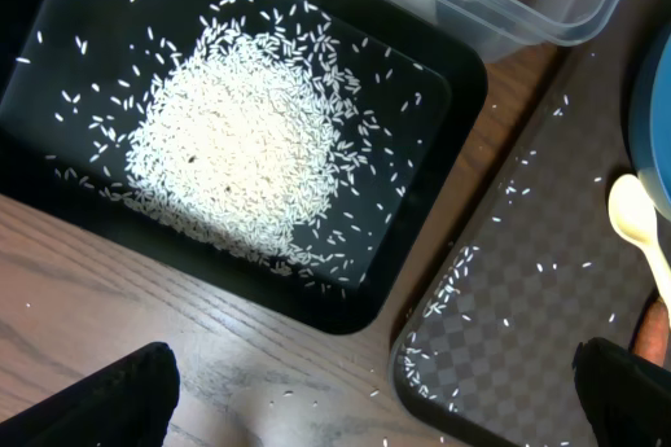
* **range to the black tray @ (0, 161) from gripper tips:** 10.9 in
* **left/right shift for the yellow spoon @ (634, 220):** 7.2 in right
* **the yellow spoon forward separation from fingertips along the gripper's axis:** 7.5 in
